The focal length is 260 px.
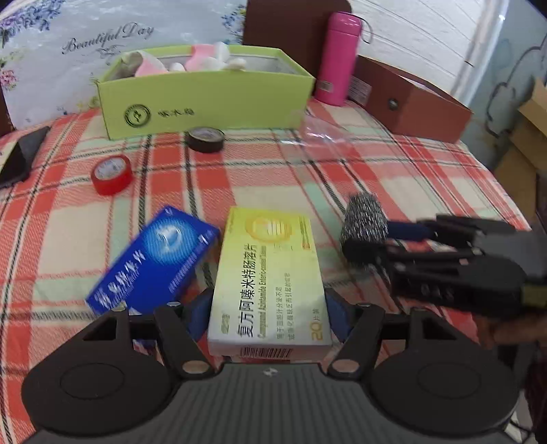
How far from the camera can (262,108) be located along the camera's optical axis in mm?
315

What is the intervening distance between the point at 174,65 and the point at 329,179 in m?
0.300

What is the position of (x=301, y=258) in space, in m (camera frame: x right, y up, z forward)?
(0.019, -0.017, 0.154)

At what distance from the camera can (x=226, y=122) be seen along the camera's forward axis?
1.043ft

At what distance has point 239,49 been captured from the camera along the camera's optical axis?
0.356 m

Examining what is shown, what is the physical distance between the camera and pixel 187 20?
296mm

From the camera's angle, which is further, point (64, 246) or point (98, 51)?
point (98, 51)

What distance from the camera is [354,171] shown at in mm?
323

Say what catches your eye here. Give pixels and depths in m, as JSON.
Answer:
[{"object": "green box", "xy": [205, 99], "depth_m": 0.280}, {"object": "pink bottle", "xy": [337, 58], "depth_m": 0.382}, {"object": "blue medicine box", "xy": [154, 260], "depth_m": 0.171}, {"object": "yellow medicine box", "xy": [270, 277], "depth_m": 0.142}]

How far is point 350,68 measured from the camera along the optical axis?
398 millimetres

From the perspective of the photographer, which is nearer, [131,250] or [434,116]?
[131,250]

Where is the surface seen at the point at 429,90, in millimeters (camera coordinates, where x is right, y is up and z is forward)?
(450, 397, 530)

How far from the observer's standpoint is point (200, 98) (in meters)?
0.276

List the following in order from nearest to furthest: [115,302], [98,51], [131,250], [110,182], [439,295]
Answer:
[439,295] → [115,302] → [131,250] → [110,182] → [98,51]

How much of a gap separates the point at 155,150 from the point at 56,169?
0.140 m

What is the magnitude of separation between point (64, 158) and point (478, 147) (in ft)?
4.551

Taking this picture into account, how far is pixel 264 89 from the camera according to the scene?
0.290 metres

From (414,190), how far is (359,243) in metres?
0.208
